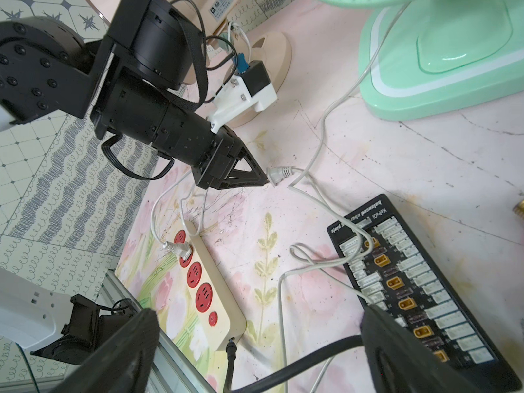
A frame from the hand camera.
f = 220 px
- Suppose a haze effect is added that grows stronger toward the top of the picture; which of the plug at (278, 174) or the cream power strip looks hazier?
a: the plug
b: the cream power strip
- a
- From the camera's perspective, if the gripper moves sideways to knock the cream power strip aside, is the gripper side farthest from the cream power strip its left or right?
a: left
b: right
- b
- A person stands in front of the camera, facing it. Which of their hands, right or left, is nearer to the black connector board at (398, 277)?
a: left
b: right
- a
